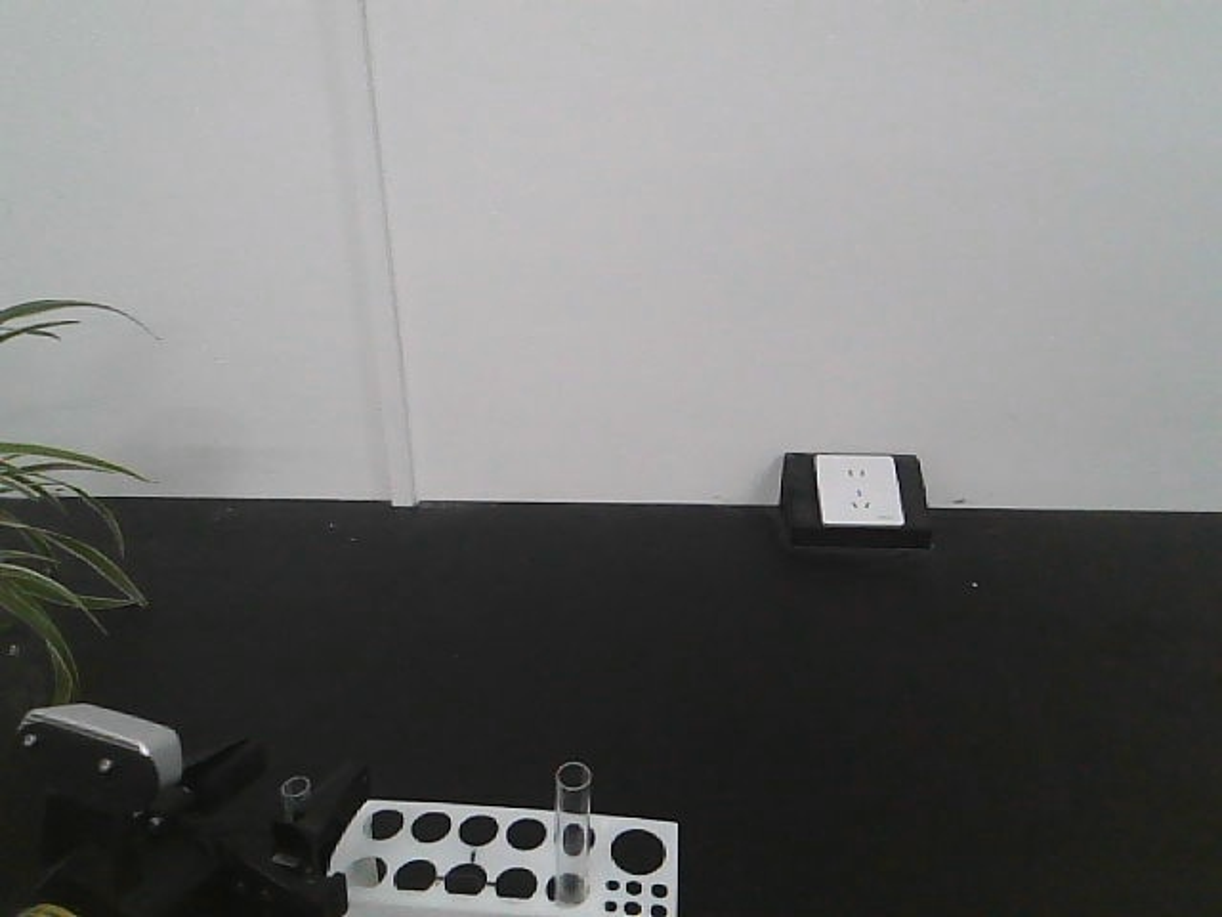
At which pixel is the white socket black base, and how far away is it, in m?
(871, 501), 0.996 m
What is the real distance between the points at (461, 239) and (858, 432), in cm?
47.5
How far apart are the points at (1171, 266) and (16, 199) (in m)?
1.171
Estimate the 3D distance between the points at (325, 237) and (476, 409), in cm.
23.8
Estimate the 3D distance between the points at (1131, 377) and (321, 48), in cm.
89.3
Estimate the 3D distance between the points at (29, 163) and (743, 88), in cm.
71.3
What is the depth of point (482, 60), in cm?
89.5
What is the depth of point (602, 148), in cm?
92.2
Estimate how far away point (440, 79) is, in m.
0.902
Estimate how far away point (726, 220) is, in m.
0.948
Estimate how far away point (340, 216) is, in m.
0.962
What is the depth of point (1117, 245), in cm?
94.7
